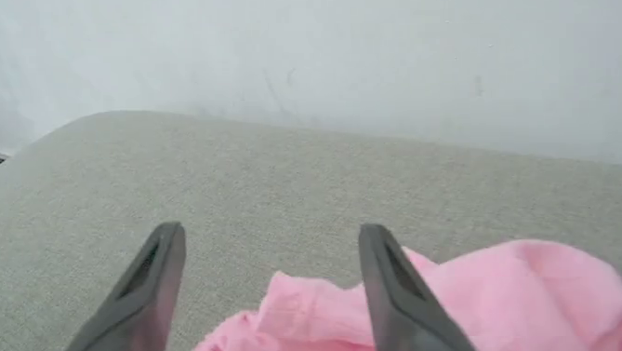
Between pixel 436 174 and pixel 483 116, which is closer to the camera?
pixel 436 174

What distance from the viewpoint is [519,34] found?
16.43 inches

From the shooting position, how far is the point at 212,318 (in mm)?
248

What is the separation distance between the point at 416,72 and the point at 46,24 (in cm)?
67.6

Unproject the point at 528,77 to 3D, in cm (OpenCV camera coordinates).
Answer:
(19.8, -8.9, 43.6)

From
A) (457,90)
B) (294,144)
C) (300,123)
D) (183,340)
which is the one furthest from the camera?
(300,123)

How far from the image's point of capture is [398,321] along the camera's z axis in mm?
82

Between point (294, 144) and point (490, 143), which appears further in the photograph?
point (490, 143)

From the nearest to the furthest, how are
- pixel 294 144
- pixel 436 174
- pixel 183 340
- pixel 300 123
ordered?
pixel 183 340 → pixel 436 174 → pixel 294 144 → pixel 300 123

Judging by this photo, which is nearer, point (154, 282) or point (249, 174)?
point (154, 282)

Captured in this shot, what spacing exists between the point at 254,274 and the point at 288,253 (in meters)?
0.025

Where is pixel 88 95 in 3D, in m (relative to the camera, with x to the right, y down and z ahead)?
(-0.436, -0.156, 0.866)

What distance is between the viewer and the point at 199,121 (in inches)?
19.04

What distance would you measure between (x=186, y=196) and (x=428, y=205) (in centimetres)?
18.0

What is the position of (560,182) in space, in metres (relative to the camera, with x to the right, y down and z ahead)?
(0.163, 0.005, 0.314)

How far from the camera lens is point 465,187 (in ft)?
1.049

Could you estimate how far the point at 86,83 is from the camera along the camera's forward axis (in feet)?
2.750

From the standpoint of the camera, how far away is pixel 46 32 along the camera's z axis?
0.802 m

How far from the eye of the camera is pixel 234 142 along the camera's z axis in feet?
1.394

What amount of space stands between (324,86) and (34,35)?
0.627 metres

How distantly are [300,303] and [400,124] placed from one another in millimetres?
388

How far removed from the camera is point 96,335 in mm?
73

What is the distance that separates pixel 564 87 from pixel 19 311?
18.51 inches
